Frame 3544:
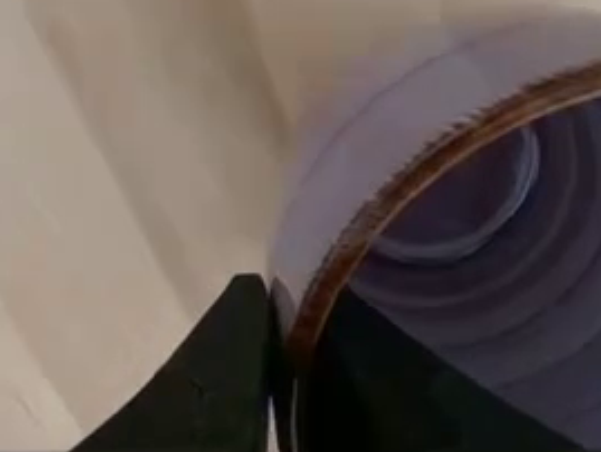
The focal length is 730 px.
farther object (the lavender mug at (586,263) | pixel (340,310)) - the lavender mug at (586,263)
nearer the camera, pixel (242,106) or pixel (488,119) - pixel (488,119)
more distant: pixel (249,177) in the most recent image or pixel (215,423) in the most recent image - pixel (249,177) in the most recent image
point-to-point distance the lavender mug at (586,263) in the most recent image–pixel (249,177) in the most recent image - 8.1 centimetres
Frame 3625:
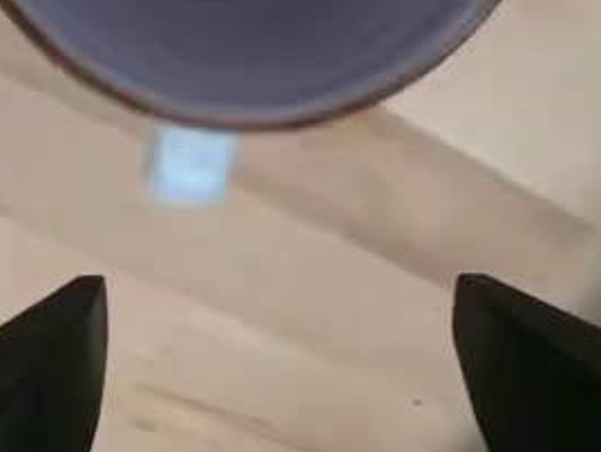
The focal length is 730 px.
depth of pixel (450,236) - 25.6 centimetres
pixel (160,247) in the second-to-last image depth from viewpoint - 19.5 centimetres
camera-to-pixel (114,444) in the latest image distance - 28.5 centimetres
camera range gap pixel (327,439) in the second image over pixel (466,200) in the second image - 4.8 centimetres
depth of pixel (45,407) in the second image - 7.7 centimetres
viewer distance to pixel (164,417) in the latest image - 28.1 centimetres
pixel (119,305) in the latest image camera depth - 25.2 centimetres
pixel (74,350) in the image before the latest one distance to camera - 20.6 centimetres
